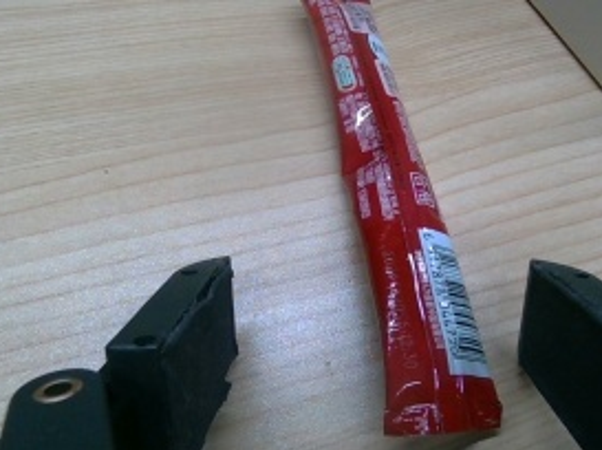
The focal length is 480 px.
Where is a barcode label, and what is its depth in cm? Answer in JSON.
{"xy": [468, 362], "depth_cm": 9.6}
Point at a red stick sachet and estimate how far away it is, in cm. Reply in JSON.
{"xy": [442, 400], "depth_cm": 9.2}
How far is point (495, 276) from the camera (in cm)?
12.1
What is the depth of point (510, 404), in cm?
10.5
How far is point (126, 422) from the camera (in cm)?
6.5
